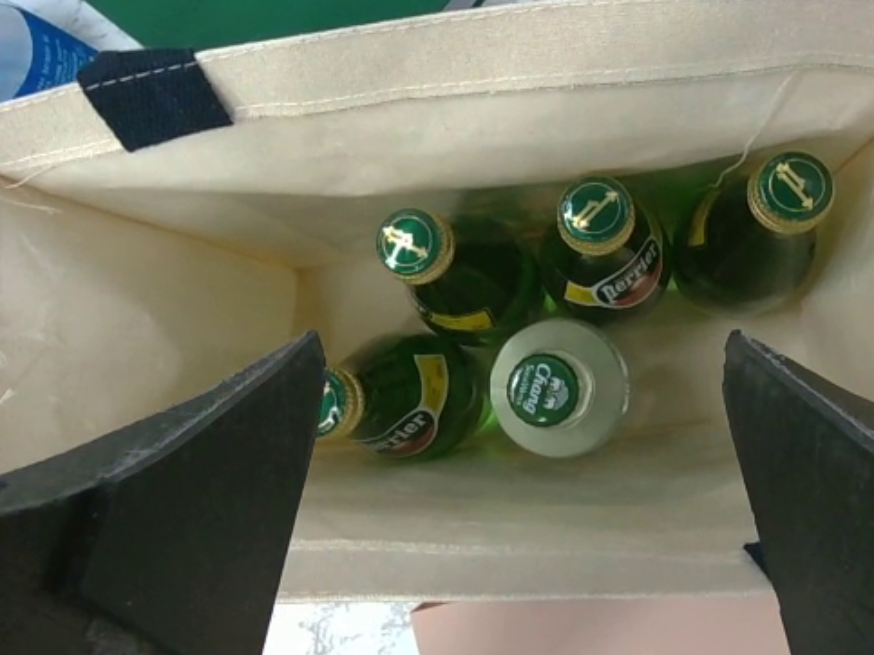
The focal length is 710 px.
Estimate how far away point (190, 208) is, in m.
0.28
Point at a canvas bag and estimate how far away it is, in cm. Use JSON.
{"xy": [125, 279], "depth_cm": 28.3}
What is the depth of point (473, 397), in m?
0.36
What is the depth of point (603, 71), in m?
0.21
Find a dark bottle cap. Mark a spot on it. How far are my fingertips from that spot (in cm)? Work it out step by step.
Where the fingertips would meet: at (521, 357), depth ≈ 14.9 cm
Dark bottle cap: at (789, 189), depth ≈ 24.5 cm
Forward = object depth - fingertip depth = 24.5 - 14.9 = 9.6 cm
Right of the fingertips ≈ 9.2 cm
Down from the fingertips ≈ -4.5 cm
Total distance = sqrt(forward^2 + right^2 + down^2) = sqrt(9.6^2 + 9.2^2 + (-4.5)^2) = 14.0 cm
